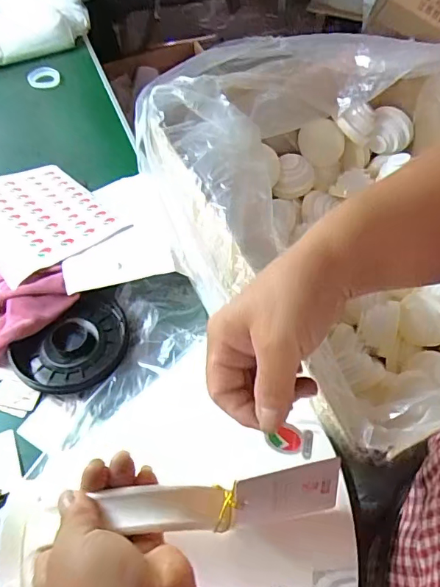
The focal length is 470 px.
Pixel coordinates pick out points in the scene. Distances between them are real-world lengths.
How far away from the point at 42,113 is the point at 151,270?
0.484 m

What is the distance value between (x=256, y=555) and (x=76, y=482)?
249 millimetres

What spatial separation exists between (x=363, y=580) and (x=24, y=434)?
0.380 meters

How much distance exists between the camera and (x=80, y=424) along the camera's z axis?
0.536 meters

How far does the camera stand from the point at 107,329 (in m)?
0.610

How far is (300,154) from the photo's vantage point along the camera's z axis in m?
0.883

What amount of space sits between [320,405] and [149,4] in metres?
2.019

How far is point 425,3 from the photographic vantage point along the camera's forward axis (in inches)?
63.50

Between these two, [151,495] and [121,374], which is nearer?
[151,495]

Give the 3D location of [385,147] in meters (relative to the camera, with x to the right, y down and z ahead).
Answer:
(0.306, -0.271, 0.871)

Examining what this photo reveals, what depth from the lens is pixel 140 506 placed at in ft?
0.913

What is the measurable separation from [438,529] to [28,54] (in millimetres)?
1084

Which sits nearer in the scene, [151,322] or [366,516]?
[366,516]

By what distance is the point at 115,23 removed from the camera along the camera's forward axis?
2.077 meters

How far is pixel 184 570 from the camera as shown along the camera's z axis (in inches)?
9.20

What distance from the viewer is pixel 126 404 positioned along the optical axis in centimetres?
54.0

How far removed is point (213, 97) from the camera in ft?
2.296

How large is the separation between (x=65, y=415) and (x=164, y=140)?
38.9 cm

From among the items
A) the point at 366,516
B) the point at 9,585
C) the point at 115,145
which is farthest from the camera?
the point at 115,145

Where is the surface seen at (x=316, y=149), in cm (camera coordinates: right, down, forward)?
(18.0, -26.8, 87.5)

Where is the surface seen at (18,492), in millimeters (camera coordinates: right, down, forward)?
(-213, 210, 495)

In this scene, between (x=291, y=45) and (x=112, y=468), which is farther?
(x=291, y=45)

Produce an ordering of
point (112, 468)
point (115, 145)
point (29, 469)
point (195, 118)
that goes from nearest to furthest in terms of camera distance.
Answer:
point (112, 468) → point (29, 469) → point (195, 118) → point (115, 145)
